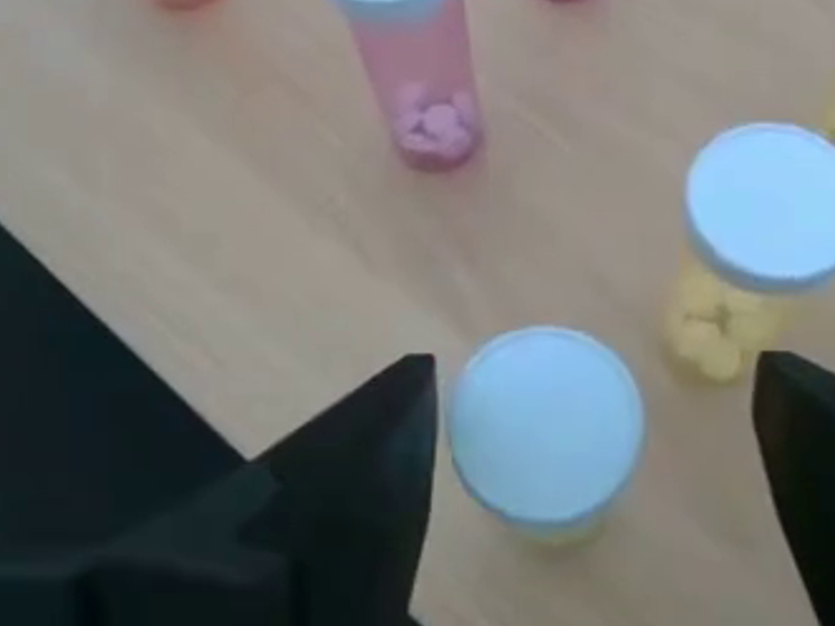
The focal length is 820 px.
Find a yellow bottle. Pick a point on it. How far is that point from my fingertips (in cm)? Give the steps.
Where the fingertips would meet: pixel (595, 383), depth ~ 10.9 cm
Yellow bottle: pixel (546, 427), depth ~ 10.5 cm
Ahead = object depth - fingertip depth = 10.5 - 10.9 = -0.4 cm
Right of the fingertips ~ -0.7 cm
Down from the fingertips ~ 0.5 cm
Total distance = sqrt(ahead**2 + right**2 + down**2) = sqrt((-0.4)**2 + (-0.7)**2 + 0.5**2) = 0.9 cm
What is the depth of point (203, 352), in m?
0.180
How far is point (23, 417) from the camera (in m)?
0.275
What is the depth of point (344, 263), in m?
0.187
